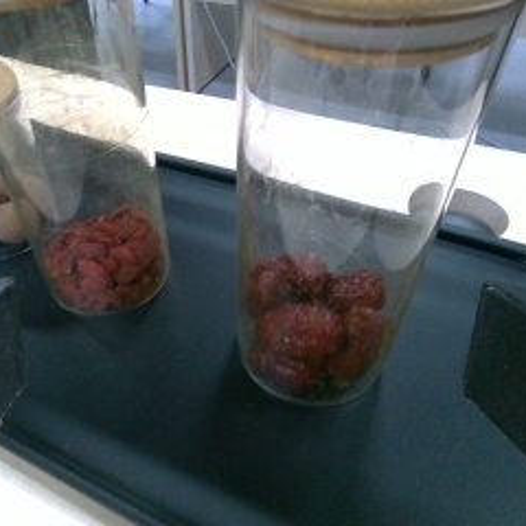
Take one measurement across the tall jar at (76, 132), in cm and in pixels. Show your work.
Physical size: about 5.9 cm
Opposite edges: (0, 166), (143, 104)
Size in pixels = sqrt((143 - 0)^2 + (166 - 104)^2) = 156 px
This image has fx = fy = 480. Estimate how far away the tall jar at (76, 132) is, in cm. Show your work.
Distance = focal length * physical size / size in pixels = 480 * 5.9 / 156 = 18.2 cm
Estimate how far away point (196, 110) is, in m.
0.39
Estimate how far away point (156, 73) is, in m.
1.94
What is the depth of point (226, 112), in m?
0.39
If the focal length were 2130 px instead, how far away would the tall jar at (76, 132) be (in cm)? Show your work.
Distance = focal length * physical size / size in pixels = 2130 * 5.9 / 156 = 80.6 cm
